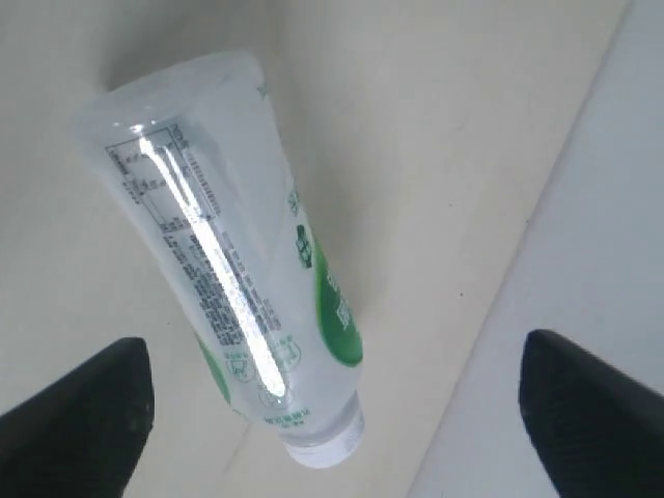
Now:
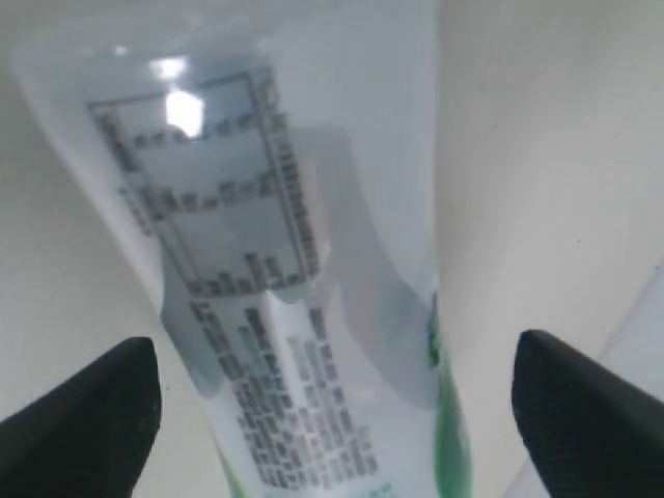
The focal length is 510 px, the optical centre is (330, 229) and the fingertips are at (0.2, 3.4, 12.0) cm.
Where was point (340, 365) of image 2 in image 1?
[245, 262]
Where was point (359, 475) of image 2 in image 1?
[271, 330]
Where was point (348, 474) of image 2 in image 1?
[264, 330]
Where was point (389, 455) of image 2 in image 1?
[287, 317]
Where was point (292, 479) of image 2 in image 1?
[235, 337]
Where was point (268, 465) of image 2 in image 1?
[221, 331]
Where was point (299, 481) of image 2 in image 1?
[239, 338]
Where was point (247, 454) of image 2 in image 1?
[209, 327]
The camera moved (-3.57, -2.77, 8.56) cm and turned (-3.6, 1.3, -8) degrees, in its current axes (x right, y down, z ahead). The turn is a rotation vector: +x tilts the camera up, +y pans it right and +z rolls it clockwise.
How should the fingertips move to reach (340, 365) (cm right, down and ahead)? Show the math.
Match in image 1: (245, 262)
Lens distortion: small
Corrected for the turn = (245, 262) rotated by (3.6, -1.3, 8) degrees = (232, 217)
Disparity in y = 217 - 365 = -148 px
Pixels from centre = 217 - 229 = -12 px
Depth = (focal length * move down - pixels from centre * move ahead) / disparity = (510 * (-2.77) - (-12) * 8.56) / (-148) = (-1412.7 - (-102.72)) / (-148) = -1309.98 / (-148) = 8.9 cm
Right of the camera = (x - centre x) * depth / focal length = (340 - 330) * 8.9 / 510 = 0.2 cm
Down from the camera = (y - centre y) * depth / focal length = (365 - 229) * 8.9 / 510 = 2.4 cm
From the fingertips = (right, down, depth) - fingertips = (0.2, 2.4, 8.9) - (0.2, 3.4, 12.0) = (0.0, -1.0, -3.1) cm
Between the fingers? no
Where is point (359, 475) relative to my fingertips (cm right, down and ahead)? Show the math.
Match in image 1: (271, 330)
Lens distortion: small
Corrected for the turn = (271, 330) rotated by (3.6, -1.3, 8) degrees = (249, 288)
Disparity in y = 288 - 475 = -187 px
Pixels from centre = 288 - 229 = 59 px
Depth = (focal length * move down - pixels from centre * move ahead) / disparity = (510 * (-2.77) - 59 * 8.56) / (-187) = (-1412.7 - 505.04) / (-187) = -1917.74 / (-187) = 10.3 cm
Right of the camera = (x - centre x) * depth / focal length = (359 - 330) * 10.3 / 510 = 0.6 cm
Down from the camera = (y - centre y) * depth / focal length = (475 - 229) * 10.3 / 510 = 5.0 cm
From the fingertips = (right, down, depth) - fingertips = (0.6, 5.0, 10.3) - (0.2, 3.4, 12.0) = (0.4, 1.6, -1.7) cm
Between the fingers? yes
